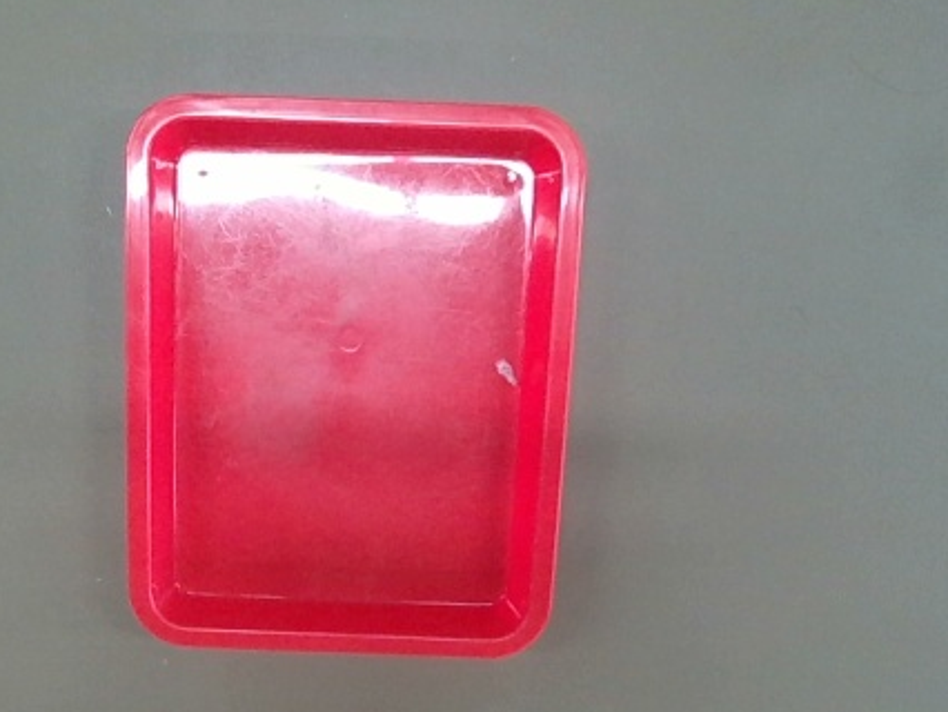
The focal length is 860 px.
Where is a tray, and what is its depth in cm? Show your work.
Location: (348, 428)
Opposite edges: (337, 649), (357, 102)
Apparent size = √((357 - 337)² + (649 - 102)²) = 547 px
Real size ≈ 32.9 cm
Distance from the camera = focal length × real size / apparent size = 860 × 32.9 / 547 = 51.7 cm
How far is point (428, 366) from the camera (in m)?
0.539
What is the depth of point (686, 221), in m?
0.522
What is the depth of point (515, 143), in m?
0.500
